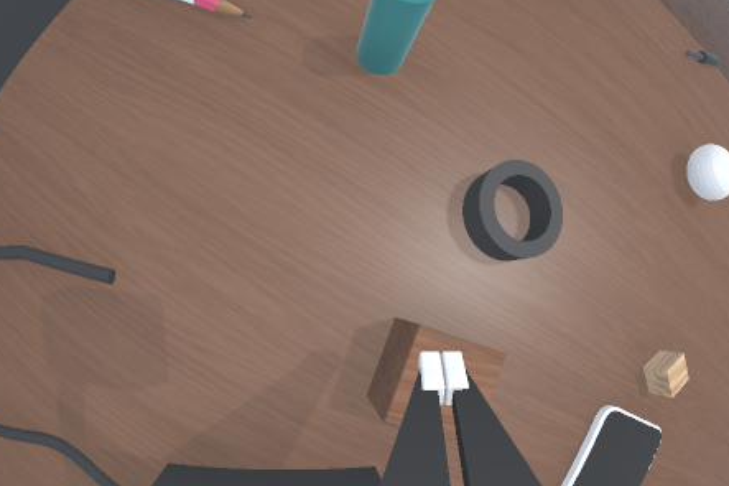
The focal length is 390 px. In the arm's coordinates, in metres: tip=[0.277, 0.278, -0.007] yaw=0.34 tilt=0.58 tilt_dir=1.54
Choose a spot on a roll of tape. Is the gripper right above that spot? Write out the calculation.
Roll of tape: pixel (537, 205)
Spot straight below the gripper: (416, 349)
Gap right in the image ≈ 0.074 m
Gap up in the image ≈ 0.063 m
Image right, in the arm's axes = (cos(yaw), sin(yaw)) = (cos(0.34), sin(0.34)) = (0.943, 0.333)
Image up, in the arm's axes = (-sin(yaw), cos(yaw)) = (-0.333, 0.943)
Move = gap right × image right + gap up × image up = 0.074 × (0.943, 0.333) + 0.063 × (-0.333, 0.943) = (0.049, 0.084) m
Goal = tip + move = (0.277, 0.278) + (0.049, 0.084) = (0.326, 0.362) m
Distance to move = √(0.049² + 0.084²) = 0.097 m
Lined up (within 0.02 m)? 0.097 ≥ 0.02, so no
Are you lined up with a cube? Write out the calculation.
Cube: pixel (665, 373)
Spot straight below the gripper: (416, 349)
Gap right in the image ≈ 0.168 m
Gap up in the image ≈ -0.035 m
Image right, in the arm's axes = (cos(yaw), sin(yaw)) = (cos(0.34), sin(0.34)) = (0.943, 0.333)
Image up, in the arm's axes = (-sin(yaw), cos(yaw)) = (-0.333, 0.943)
Move = gap right × image right + gap up × image up = 0.168 × (0.943, 0.333) + (-0.035) × (-0.333, 0.943) = (0.170, 0.023) m
Goal = tip + move = (0.277, 0.278) + (0.170, 0.023) = (0.447, 0.301) m
Distance to move = √(0.170² + 0.023²) = 0.172 m
Lined up (within 0.02 m)? 0.172 ≥ 0.02, so no
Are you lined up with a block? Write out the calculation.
Block: pixel (403, 369)
Spot straight below the gripper: (416, 349)
Gap right in the image ≈ -0.005 m
Gap up in the image ≈ -0.007 m
Image right, in the arm's axes = (cos(yaw), sin(yaw)) = (cos(0.34), sin(0.34)) = (0.943, 0.333)
Image up, in the arm's axes = (-sin(yaw), cos(yaw)) = (-0.333, 0.943)
Move = gap right × image right + gap up × image up = -0.005 × (0.943, 0.333) + (-0.007) × (-0.333, 0.943) = (-0.002, -0.008) m
Goal = tip + move = (0.277, 0.278) + (-0.002, -0.008) = (0.275, 0.270) m
Distance to move = √((-0.002)² + (-0.008)²) = 0.008 m
Lined up (within 0.02 m)? 0.008 < 0.02, so yes
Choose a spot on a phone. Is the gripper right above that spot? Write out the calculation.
Phone: pixel (606, 476)
Spot straight below the gripper: (416, 349)
Gap right in the image ≈ 0.134 m
Gap up in the image ≈ -0.099 m
Image right, in the arm's axes = (cos(yaw), sin(yaw)) = (cos(0.34), sin(0.34)) = (0.943, 0.333)
Image up, in the arm's axes = (-sin(yaw), cos(yaw)) = (-0.333, 0.943)
Move = gap right × image right + gap up × image up = 0.134 × (0.943, 0.333) + (-0.099) × (-0.333, 0.943) = (0.159, -0.049) m
Goal = tip + move = (0.277, 0.278) + (0.159, -0.049) = (0.436, 0.229) m
Distance to move = √(0.159² + (-0.049)²) = 0.166 m
Lined up (within 0.02 m)? 0.166 ≥ 0.02, so no
